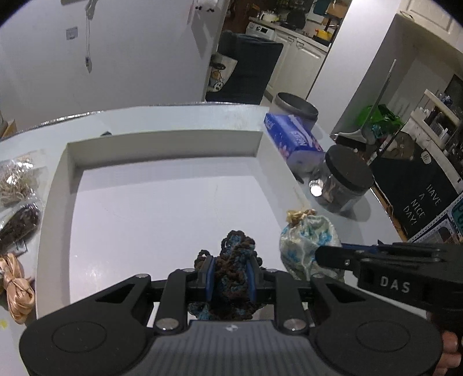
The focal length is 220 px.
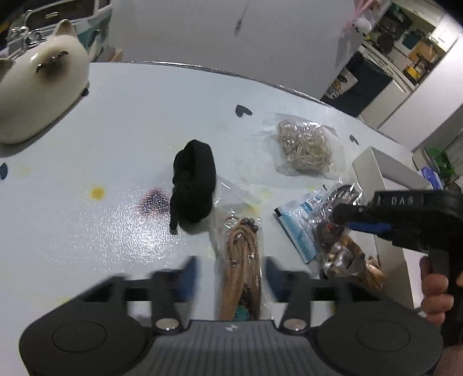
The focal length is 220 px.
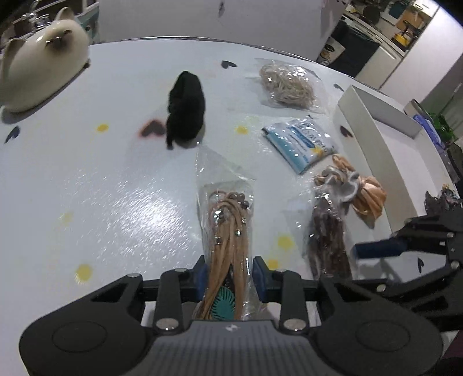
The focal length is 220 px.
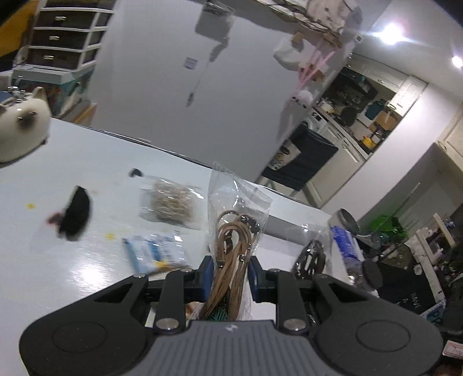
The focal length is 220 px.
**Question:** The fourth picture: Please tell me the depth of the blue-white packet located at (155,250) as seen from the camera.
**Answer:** about 32.3cm

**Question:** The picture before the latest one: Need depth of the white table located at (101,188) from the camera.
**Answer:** about 17.2cm

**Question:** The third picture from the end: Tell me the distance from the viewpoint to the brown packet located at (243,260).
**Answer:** about 14.7cm

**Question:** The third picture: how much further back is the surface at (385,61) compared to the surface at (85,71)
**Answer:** about 102.5cm

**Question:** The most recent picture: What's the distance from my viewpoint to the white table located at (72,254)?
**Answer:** about 24.9cm

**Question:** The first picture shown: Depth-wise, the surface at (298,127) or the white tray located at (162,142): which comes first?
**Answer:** the white tray located at (162,142)

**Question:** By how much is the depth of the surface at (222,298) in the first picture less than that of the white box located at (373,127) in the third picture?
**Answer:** 12.9cm

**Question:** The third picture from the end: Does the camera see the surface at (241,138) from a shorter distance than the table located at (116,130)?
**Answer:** no

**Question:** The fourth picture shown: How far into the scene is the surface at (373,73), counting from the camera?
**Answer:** about 176.5cm

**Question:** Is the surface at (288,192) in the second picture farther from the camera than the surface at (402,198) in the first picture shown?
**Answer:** no

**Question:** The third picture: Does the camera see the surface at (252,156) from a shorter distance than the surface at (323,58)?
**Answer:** yes

